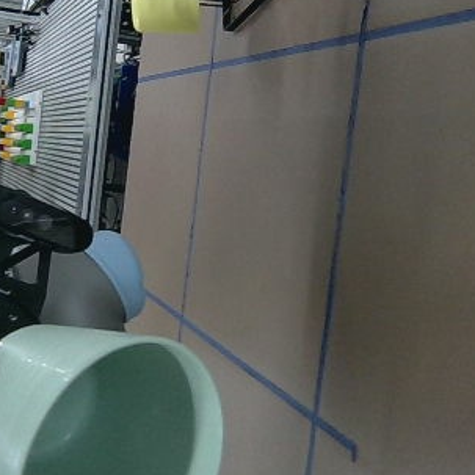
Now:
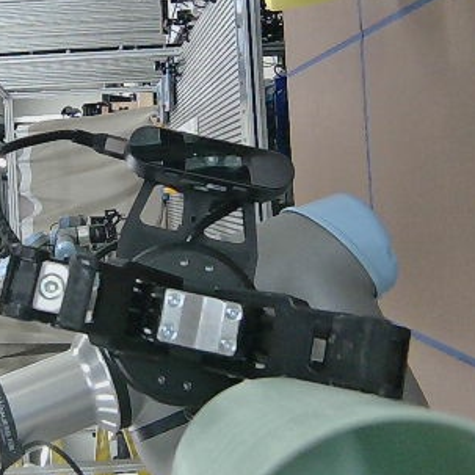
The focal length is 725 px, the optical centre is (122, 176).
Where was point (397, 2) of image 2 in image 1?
[246, 48]
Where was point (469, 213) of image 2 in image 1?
[273, 248]
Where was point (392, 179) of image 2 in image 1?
[215, 202]
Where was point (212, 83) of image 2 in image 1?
[63, 60]
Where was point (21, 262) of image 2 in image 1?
moved
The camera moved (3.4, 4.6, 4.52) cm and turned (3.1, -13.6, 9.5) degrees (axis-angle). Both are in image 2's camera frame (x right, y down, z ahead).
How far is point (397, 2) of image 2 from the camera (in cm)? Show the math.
In image 1: (246, 48)
Lens distortion: small
With the camera's turn undone = (246, 48) rotated by (-3.1, 13.6, -9.5) degrees = (410, 46)
Disparity in y = 46 - 2 = 44 px
Pixels from centre = 46 - 176 = -130 px
Depth = (focal length × move down - pixels from centre × move ahead) / disparity = (725 × 4.6 - (-130) × 4.52) / 44 = (3335 - (-587.6)) / 44 = 3922.6 / 44 = 89.1 cm
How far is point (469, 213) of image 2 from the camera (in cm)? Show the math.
In image 1: (273, 248)
Lens distortion: small
With the camera's turn undone = (273, 248) rotated by (-3.1, 13.6, -9.5) degrees = (481, 252)
Disparity in y = 252 - 213 = 39 px
Pixels from centre = 252 - 176 = 76 px
Depth = (focal length × move down - pixels from centre × move ahead) / disparity = (725 × 4.6 - 76 × 4.52) / 39 = (3335 - 343.52) / 39 = 2991.48 / 39 = 76.7 cm
